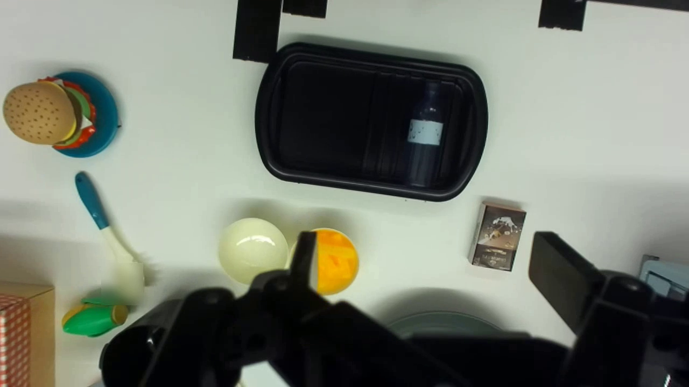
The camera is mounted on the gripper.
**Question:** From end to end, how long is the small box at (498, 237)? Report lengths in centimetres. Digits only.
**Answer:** 7.8

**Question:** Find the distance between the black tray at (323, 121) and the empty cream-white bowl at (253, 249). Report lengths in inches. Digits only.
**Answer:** 7.0

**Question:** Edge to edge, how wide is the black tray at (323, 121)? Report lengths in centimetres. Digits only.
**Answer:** 15.4

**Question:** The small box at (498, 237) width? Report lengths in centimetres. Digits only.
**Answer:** 5.1

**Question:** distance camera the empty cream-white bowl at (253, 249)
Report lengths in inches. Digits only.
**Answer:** 19.0

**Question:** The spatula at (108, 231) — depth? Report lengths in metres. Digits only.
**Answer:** 0.497

